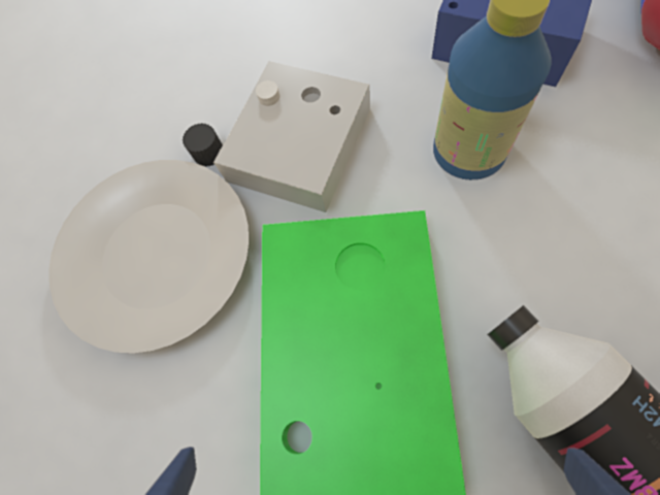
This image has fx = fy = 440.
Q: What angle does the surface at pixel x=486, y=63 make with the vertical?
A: 32°
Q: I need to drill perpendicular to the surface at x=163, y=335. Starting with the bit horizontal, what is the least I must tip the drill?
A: 69°
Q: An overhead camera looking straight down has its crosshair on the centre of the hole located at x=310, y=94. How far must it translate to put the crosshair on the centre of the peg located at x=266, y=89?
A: 36 millimetres
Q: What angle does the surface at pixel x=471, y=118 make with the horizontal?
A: 90°
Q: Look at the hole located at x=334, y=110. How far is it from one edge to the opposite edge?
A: 10 millimetres
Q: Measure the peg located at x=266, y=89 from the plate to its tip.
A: 10 millimetres
